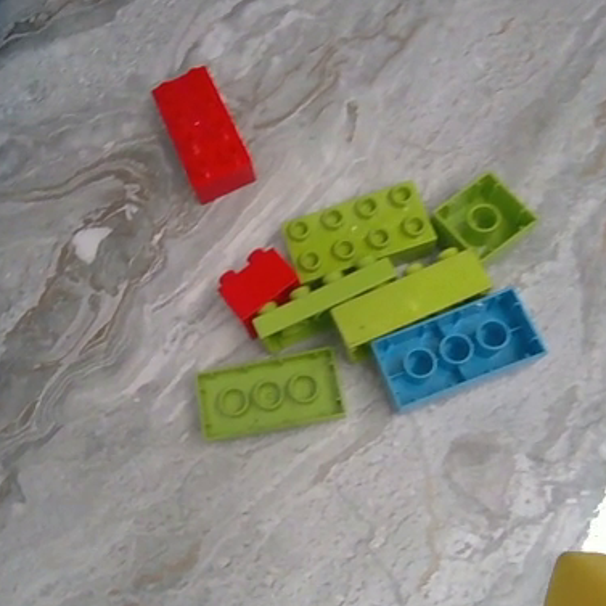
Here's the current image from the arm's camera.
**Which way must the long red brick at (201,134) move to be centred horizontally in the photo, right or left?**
Right

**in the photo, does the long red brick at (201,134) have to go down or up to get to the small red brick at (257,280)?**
Down

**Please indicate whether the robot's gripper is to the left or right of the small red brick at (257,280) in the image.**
Left

